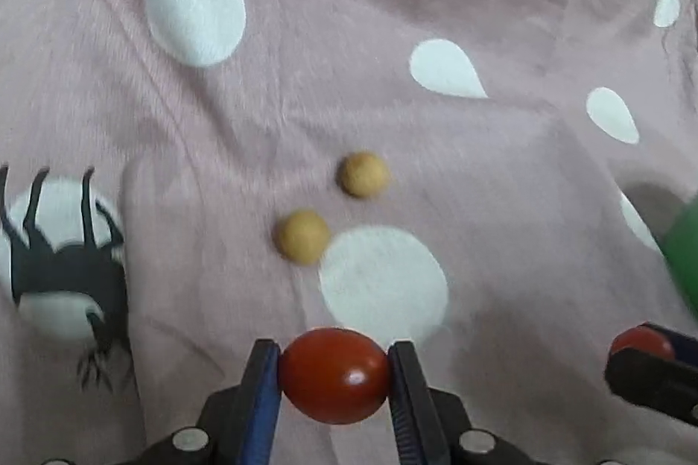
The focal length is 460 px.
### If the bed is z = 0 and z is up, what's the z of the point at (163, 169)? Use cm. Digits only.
3.8

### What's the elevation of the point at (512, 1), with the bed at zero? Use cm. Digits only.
8.5

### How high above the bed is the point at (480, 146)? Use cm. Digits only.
1.9

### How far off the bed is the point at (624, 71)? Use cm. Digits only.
4.3

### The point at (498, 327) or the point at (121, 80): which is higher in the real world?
point at (121, 80)

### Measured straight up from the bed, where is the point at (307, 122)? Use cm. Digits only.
2.6

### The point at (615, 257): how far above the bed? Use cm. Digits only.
2.2

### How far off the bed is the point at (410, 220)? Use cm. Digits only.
0.0

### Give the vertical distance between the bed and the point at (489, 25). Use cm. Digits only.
6.1

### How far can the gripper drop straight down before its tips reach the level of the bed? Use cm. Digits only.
7.0

